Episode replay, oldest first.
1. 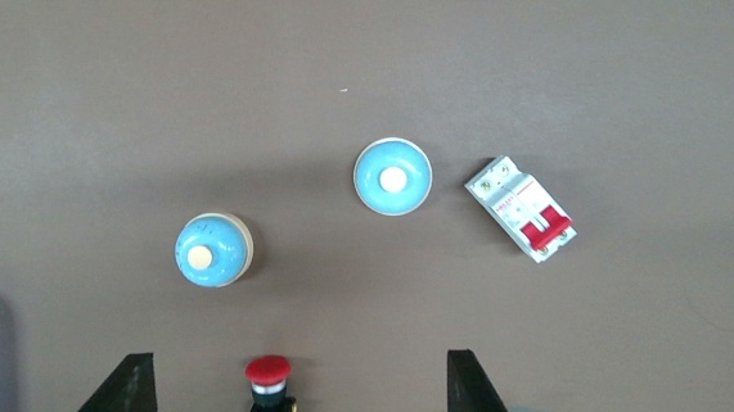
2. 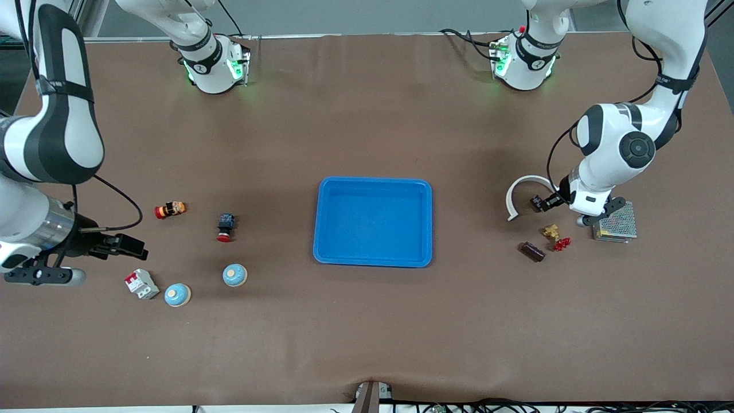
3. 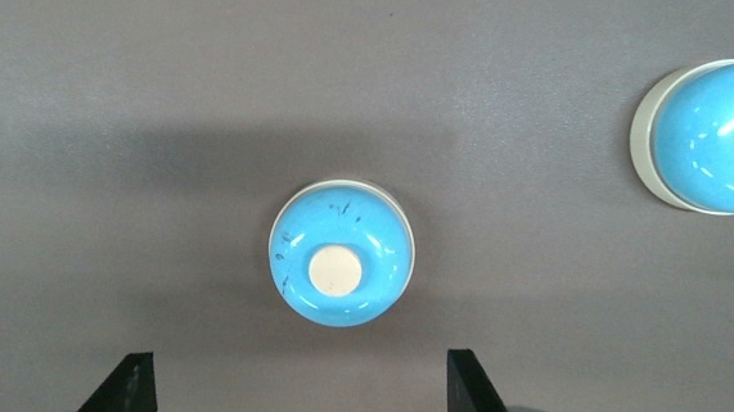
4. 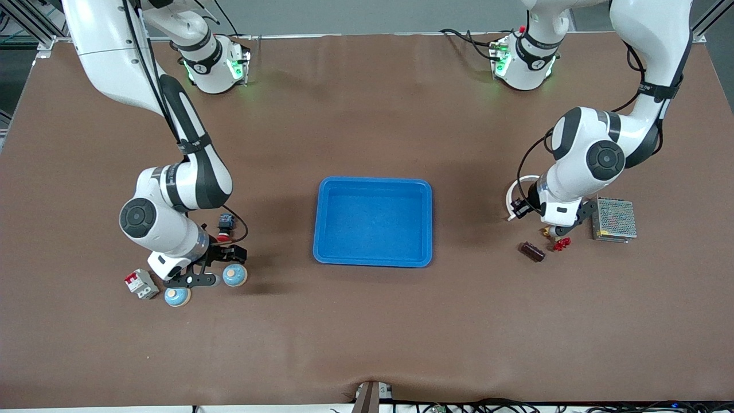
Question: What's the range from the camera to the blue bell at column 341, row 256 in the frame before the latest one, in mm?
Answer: 186

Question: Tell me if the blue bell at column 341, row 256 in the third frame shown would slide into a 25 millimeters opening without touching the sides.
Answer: No.

